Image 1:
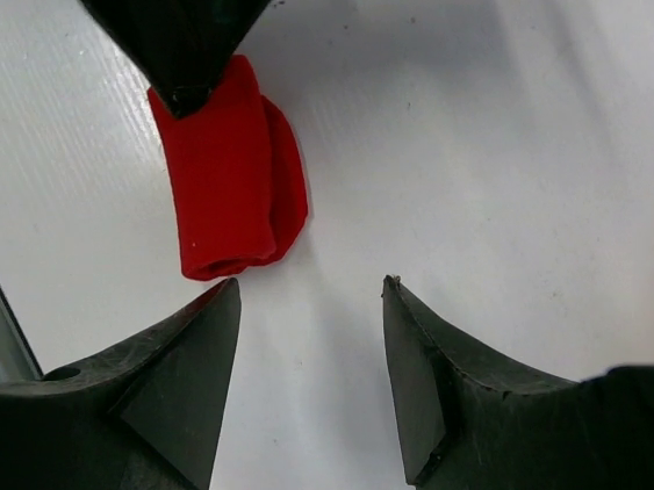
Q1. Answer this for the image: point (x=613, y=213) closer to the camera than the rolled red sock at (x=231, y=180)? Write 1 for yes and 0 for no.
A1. 0

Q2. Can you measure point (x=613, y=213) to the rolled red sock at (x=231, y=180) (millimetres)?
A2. 182

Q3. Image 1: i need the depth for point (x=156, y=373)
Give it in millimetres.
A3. 80

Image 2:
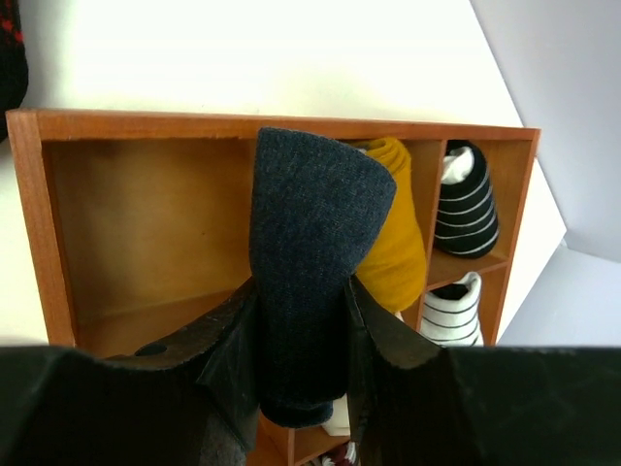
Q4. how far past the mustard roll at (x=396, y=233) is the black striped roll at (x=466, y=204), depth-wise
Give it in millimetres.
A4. 40

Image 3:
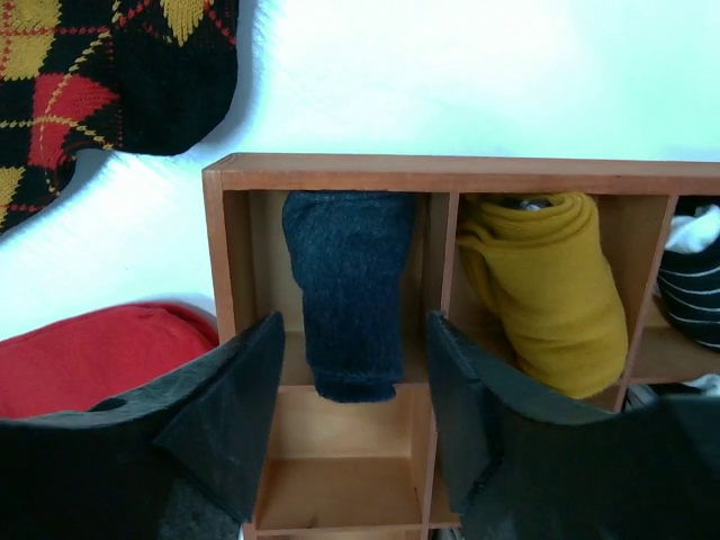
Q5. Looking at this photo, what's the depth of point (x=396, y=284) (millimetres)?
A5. 170

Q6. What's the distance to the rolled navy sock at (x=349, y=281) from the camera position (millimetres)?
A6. 162

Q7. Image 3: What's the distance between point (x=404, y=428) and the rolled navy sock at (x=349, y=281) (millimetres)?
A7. 125

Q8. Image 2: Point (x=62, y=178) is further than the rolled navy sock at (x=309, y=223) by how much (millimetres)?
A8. 33

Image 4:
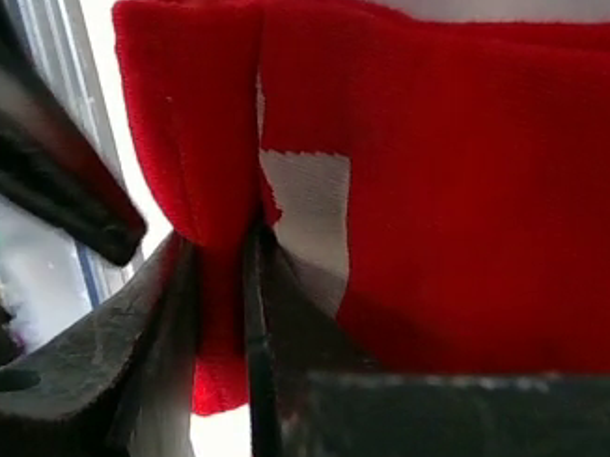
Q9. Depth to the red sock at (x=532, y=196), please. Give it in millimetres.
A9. 92

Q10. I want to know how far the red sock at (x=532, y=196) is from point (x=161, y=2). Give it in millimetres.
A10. 70

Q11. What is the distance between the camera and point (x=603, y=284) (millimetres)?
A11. 89

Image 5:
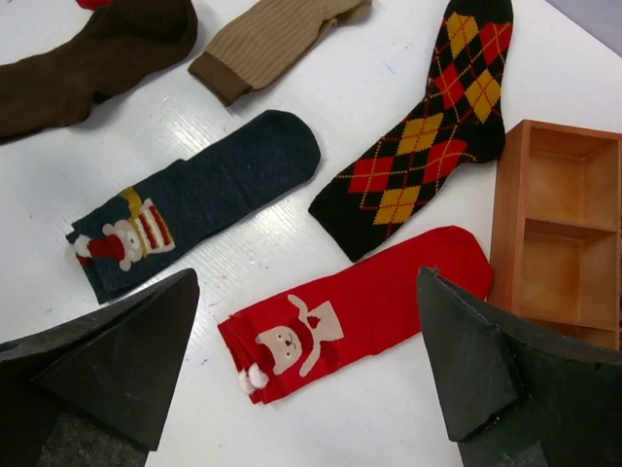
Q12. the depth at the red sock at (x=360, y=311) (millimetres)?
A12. 348

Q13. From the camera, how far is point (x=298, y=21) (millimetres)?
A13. 394

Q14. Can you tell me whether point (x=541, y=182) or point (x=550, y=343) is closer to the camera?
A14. point (x=550, y=343)

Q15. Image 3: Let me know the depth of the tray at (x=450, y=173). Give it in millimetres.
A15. 152

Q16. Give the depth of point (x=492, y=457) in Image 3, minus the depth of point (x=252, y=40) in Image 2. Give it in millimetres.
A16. -106

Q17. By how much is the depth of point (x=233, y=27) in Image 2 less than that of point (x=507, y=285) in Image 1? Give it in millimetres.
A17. 59

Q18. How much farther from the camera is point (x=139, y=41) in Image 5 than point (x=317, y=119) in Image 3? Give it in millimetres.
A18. 200

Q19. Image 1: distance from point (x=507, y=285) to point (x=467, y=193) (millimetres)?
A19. 49

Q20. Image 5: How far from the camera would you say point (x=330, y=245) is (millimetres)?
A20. 368

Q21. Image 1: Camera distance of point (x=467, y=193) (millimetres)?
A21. 219

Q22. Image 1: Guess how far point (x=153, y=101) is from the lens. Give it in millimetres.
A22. 201

